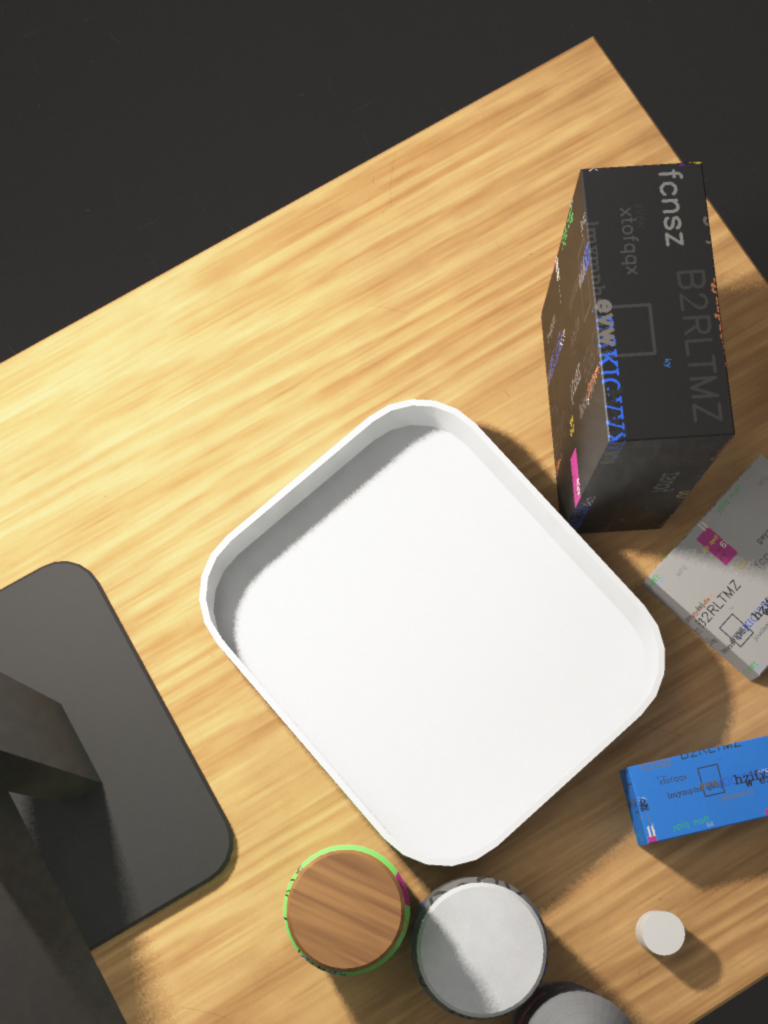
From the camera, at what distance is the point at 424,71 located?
2.054 m

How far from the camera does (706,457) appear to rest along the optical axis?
0.791 meters

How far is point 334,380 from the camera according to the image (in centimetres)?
98.0

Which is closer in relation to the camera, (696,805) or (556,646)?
(696,805)

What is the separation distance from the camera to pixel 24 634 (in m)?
0.932

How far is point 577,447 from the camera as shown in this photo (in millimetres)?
859

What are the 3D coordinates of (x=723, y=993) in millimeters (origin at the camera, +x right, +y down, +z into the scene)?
(200, 284, 891)

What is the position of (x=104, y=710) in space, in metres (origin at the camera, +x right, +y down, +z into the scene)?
(-0.170, 0.121, 0.921)

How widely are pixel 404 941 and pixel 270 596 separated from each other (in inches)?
8.79

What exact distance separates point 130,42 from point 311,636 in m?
1.370

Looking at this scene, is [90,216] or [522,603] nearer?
[522,603]

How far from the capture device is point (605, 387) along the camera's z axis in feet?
2.481

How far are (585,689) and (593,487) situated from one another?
0.153 meters

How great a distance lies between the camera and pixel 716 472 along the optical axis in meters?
0.965

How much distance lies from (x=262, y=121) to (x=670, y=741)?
52.75 inches

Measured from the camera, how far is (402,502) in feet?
3.142

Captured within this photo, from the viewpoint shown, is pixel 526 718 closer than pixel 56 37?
Yes
